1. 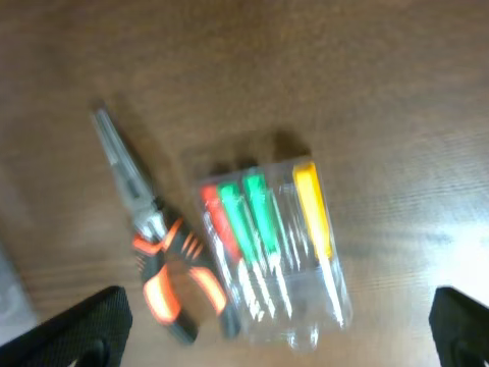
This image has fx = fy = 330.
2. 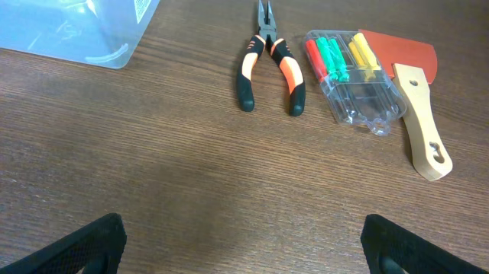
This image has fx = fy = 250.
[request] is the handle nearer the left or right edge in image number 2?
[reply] right
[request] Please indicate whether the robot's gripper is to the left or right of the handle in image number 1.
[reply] right
